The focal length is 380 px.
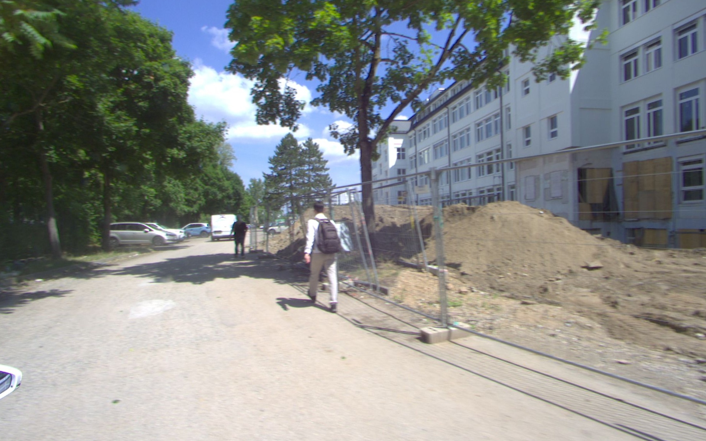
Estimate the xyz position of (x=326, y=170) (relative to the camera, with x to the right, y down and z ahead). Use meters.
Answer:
(-5.04, -9.16, 71.80)

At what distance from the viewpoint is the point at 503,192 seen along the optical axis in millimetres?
41716

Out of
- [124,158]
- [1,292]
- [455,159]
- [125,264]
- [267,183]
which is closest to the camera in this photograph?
[1,292]

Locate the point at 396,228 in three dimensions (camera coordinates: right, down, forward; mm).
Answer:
(1602, 268, 13761)

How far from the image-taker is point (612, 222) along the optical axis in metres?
28.1

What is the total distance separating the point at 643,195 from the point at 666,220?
7.48ft

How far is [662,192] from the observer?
24.5 metres

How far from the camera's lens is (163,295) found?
7.62 meters

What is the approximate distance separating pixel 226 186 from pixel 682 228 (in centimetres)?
5140

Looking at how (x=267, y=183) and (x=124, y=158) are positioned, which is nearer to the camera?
(x=124, y=158)

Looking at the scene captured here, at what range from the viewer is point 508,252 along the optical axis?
983 centimetres

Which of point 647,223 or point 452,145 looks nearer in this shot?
point 647,223

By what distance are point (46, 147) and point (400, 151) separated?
62.7 metres

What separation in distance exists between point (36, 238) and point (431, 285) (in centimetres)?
1581

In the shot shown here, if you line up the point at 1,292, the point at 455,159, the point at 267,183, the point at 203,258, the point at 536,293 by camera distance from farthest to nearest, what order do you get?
the point at 267,183 > the point at 455,159 > the point at 203,258 > the point at 1,292 > the point at 536,293

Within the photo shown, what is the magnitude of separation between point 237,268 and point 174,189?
1073 inches

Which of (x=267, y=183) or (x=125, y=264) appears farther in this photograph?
(x=267, y=183)

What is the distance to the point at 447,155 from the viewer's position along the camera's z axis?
2174 inches

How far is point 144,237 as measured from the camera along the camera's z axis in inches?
1003

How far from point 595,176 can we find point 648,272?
21.7m

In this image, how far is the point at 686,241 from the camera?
76.0 ft

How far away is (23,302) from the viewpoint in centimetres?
696

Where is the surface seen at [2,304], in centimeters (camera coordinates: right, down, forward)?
(-618, 143, 672)
